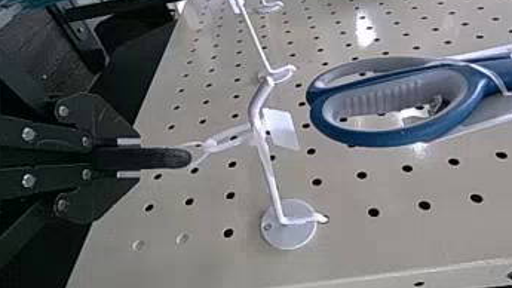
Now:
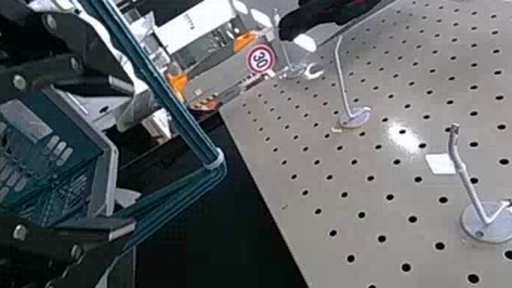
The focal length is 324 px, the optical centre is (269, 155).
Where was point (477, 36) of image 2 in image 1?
out of view
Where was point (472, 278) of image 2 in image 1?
[237, 97]
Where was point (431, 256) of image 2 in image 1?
[227, 83]
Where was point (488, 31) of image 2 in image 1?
out of view
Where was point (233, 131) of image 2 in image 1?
out of view
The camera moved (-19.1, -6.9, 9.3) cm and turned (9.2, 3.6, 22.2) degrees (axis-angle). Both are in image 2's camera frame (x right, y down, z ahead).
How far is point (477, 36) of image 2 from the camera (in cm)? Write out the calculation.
Same point in image 1: out of view, so can't triangulate
Estimated depth ≈ 38.4 cm
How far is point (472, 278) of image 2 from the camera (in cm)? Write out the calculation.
Same point in image 1: (237, 97)
Lens distortion: small
Without the rotation = (237, 97) rotated by (-9.2, -3.6, -22.2) degrees = (208, 168)
Parallax in x = 208 - 472 = -264 px
Pixels from centre = 208 - 269 = -61 px
Depth = (focal length × move right - pixels from centre × move ahead) / parallax = (324 × (-19.1) - (-61) × 9.3) / (-264) = (-6188.4 - (-567.3)) / (-264) = -5621.1 / (-264) = 21.3 cm
